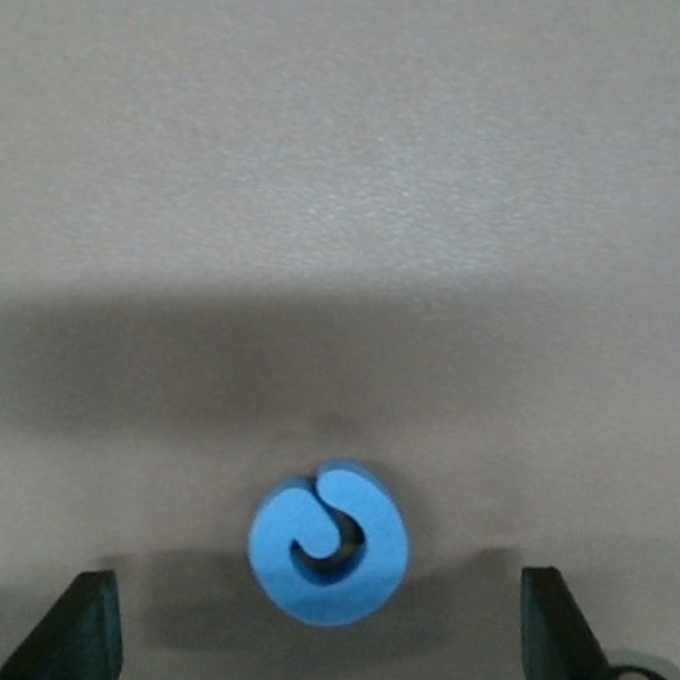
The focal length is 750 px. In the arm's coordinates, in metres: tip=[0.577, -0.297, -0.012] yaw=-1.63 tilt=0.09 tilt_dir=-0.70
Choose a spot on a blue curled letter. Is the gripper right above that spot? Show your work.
Blue curled letter: at (295, 519)
Going straight down, the gripper lands at: (321, 586)
Offset right in the picture ≈ -0.004 m
Offset up in the picture ≈ 0.021 m
Picture right, in the arm's axes = (cos(yaw), sin(yaw)) = (cos(-1.63), sin(-1.63)) = (-0.059, -0.998)
Picture up, in the arm's axes = (-sin(yaw), cos(yaw)) = (0.998, -0.059)
Move = offset right · picture right + offset up · picture up = -0.004 · (-0.059, -0.998) + 0.021 · (0.998, -0.059) = (0.021, 0.003) m
Goal = tip + move = (0.577, -0.297) + (0.021, 0.003) = (0.598, -0.294) m
Length of the move = √(0.021² + 0.003²) = 0.021 m
Lined up (within 0.02 m)? 0.021 ≥ 0.02, so no
